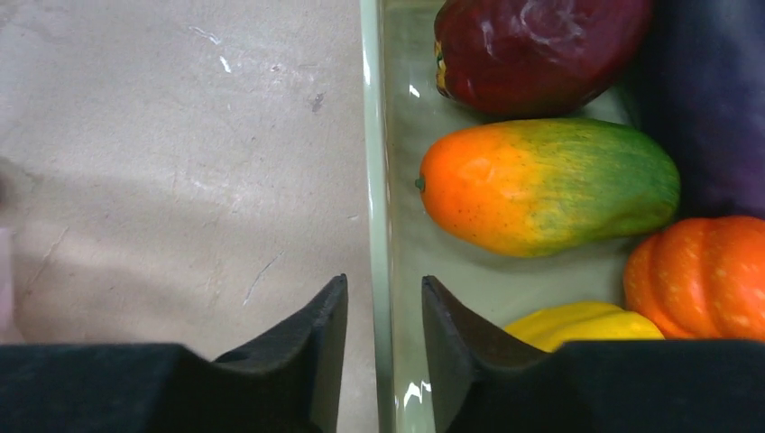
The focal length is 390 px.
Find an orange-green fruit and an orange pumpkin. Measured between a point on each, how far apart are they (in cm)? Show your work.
Orange-green fruit: at (538, 187), depth ≈ 15.3 cm
Orange pumpkin: at (694, 272), depth ≈ 15.2 cm
Offset in the image plane ≈ 7.0 cm
Depth offset = 15.3 − 15.2 = 0.1 cm
Distance = √(offset in the image plane² + depth offset²) = √(7.0² + 0.1²) = 7.0 cm
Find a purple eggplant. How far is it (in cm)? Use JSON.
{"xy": [694, 80], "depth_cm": 15.4}
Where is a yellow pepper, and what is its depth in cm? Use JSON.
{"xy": [591, 319], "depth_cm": 17.0}
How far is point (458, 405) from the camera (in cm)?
7.5
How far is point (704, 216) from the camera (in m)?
0.179
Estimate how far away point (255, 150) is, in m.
0.209
